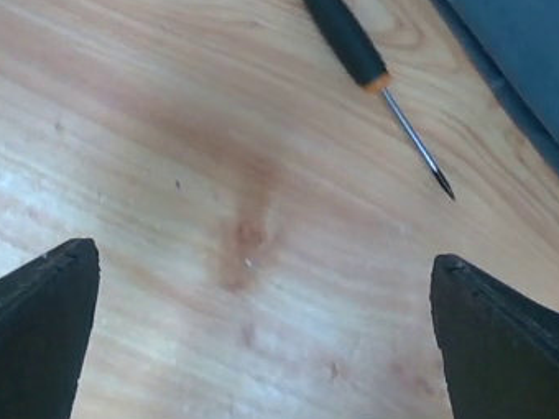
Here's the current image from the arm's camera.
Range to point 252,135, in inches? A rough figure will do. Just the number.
9
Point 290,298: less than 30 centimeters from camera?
Yes
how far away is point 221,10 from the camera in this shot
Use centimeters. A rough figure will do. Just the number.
22
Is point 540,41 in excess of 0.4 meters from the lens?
No
